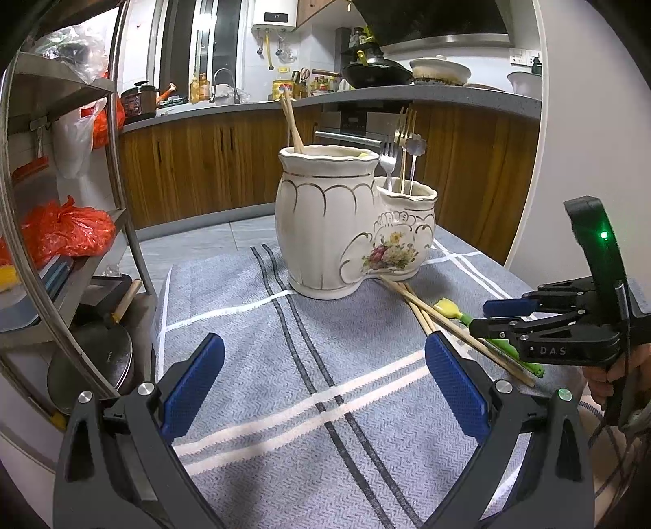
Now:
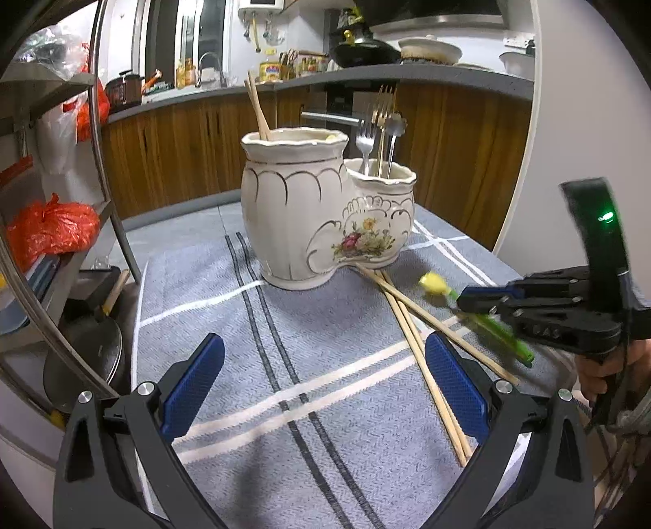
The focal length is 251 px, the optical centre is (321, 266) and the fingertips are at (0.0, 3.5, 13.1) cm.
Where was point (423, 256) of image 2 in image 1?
[441, 270]
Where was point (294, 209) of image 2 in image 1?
[331, 220]
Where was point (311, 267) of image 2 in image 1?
[342, 277]
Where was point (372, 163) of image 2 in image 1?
[395, 181]
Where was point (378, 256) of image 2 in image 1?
[401, 269]
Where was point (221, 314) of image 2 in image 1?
[253, 321]
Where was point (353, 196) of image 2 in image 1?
[382, 211]
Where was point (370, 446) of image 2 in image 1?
[404, 443]
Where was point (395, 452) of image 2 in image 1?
[428, 449]
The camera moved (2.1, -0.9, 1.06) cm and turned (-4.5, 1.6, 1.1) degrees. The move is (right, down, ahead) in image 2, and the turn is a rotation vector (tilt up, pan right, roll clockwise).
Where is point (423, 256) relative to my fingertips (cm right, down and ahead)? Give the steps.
Same point in image 1: (441, 270)
Lens distortion: too large to triangulate
Depth by eye ≈ 28.5 cm
Right of the camera ≈ 12.3 cm
Down from the camera ≈ -1.3 cm
From the fingertips = (right, down, depth) − fingertips = (12.3, -1.3, 28.5) − (0.0, 3.5, 13.1) = (12.3, -4.8, 15.4) cm
If I closed now, would that point be between the fingertips? no
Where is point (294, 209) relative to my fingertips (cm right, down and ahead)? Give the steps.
Same point in image 1: (331, 220)
Lens distortion: small
Without the rotation = (331, 220) rotated by (4.5, -1.6, -1.1) degrees = (323, 199)
Shift in x = 323 − 294 = 29 px
Pixels from centre = 323 − 321 = 2 px
Depth = (focal length × move right − pixels from centre × move ahead) / shift = (251 × 2.1 − 2 × 1.06) / 29 = (527.1 − 2.12) / 29 = 524.98 / 29 = 18.1 cm
Right of the camera = (x − centre x) × depth / focal length = (294 − 321) × 18.1 / 251 = -1.9 cm
Down from the camera = (y − centre y) × depth / focal length = (209 − 266) × 18.1 / 251 = -4.1 cm
From the fingertips = (right, down, depth) − fingertips = (-1.9, -4.1, 18.1) − (0.0, 3.5, 13.1) = (-1.9, -7.6, 5.0) cm
If I closed now, would that point be between the fingertips? no
